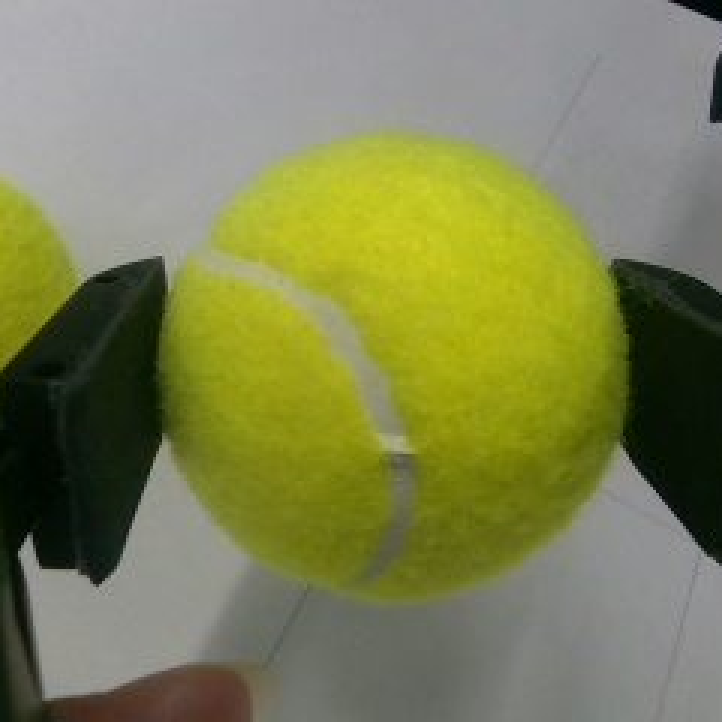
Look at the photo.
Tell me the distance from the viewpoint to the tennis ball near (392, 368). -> From where the picture was taken, the tennis ball near (392, 368) is about 2.4 inches away.
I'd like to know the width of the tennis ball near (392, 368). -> For the tennis ball near (392, 368), the width is 2.1 inches.
